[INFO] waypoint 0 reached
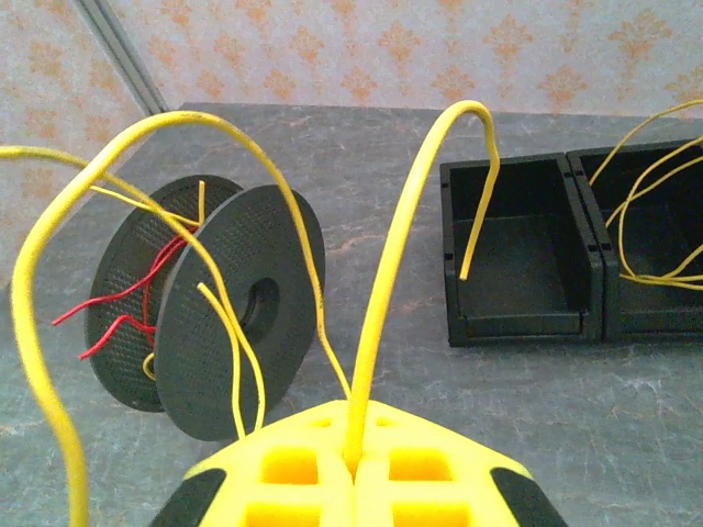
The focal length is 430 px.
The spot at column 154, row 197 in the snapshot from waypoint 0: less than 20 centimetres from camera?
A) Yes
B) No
B)
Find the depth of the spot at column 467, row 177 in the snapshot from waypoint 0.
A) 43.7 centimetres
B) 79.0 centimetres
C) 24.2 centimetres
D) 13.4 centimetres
A)
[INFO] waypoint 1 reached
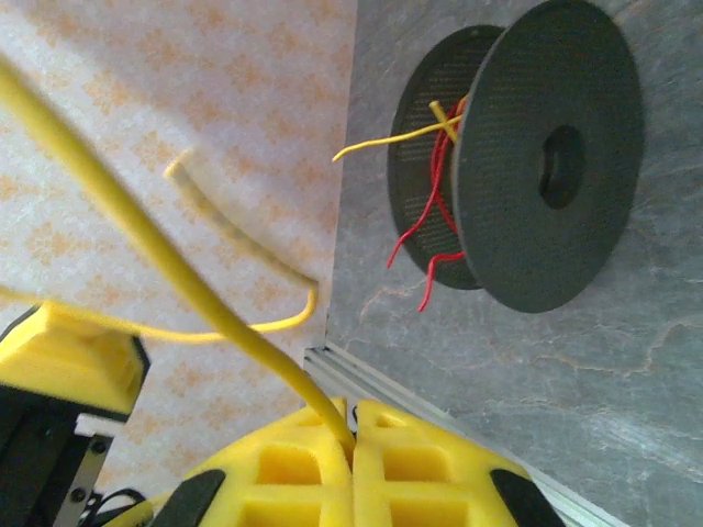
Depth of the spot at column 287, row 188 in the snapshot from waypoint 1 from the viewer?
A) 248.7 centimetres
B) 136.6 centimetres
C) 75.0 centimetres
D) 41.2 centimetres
C)
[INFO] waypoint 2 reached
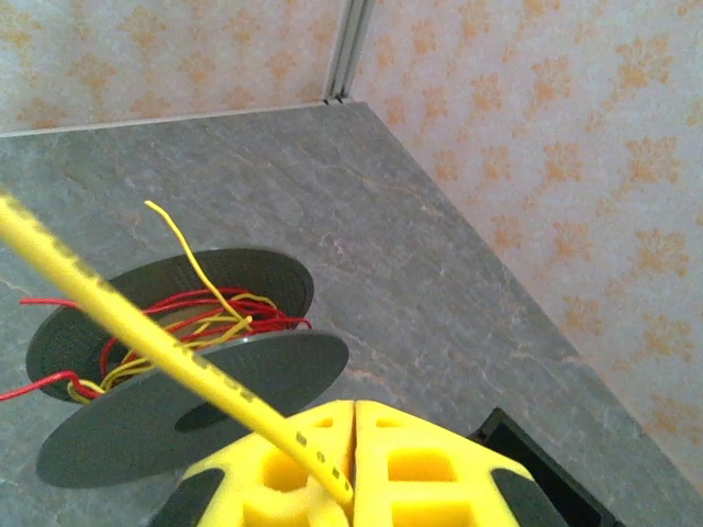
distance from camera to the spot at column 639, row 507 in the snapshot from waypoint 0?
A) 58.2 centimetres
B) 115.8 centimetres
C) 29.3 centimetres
C)
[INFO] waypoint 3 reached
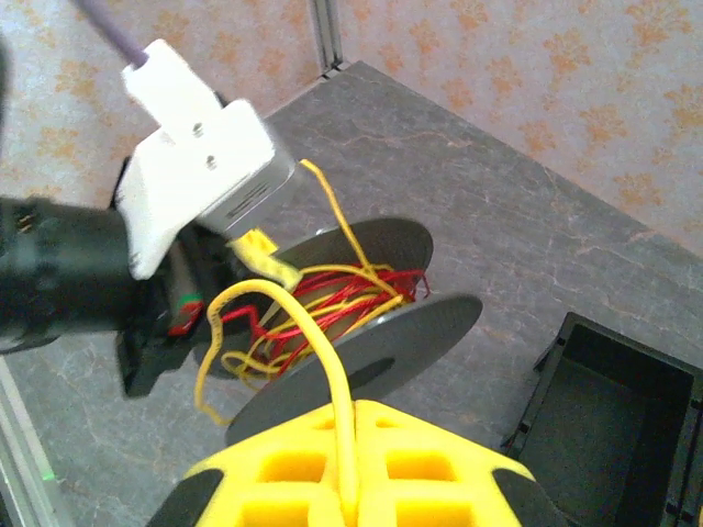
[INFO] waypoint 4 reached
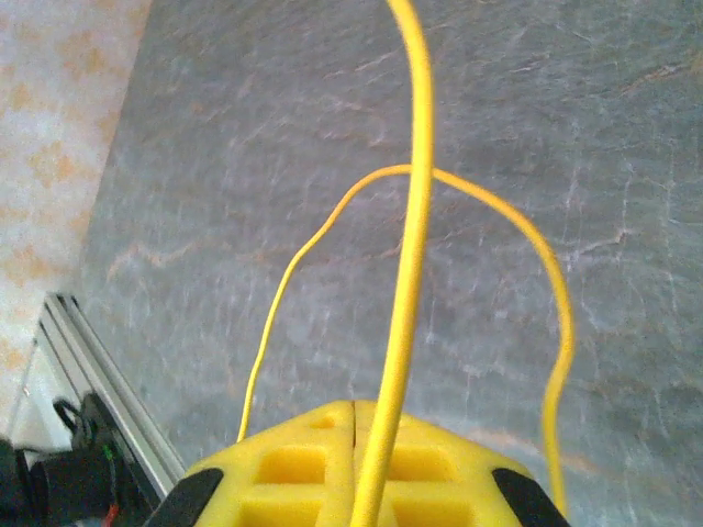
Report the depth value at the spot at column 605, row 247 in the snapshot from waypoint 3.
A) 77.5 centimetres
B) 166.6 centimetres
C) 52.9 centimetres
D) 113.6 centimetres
C)
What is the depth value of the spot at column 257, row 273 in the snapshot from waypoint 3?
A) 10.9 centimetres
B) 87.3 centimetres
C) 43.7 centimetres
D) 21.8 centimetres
D)
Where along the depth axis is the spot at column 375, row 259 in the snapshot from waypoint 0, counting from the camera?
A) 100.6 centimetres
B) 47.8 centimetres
B)
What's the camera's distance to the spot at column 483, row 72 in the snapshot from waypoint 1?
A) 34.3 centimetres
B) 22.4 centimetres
B)
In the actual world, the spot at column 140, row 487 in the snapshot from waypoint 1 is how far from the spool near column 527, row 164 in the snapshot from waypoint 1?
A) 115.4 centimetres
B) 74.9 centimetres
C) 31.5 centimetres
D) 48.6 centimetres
B)
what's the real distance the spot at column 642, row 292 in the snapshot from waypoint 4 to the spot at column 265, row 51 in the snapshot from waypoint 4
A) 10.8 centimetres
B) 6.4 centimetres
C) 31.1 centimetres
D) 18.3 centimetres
C)
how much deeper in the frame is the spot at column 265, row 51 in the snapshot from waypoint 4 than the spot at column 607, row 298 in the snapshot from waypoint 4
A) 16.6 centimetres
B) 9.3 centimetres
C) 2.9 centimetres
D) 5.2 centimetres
A)
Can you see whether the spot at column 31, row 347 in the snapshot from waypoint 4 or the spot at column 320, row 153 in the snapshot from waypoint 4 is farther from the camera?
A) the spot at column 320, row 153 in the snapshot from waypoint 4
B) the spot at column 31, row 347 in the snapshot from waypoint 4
B)
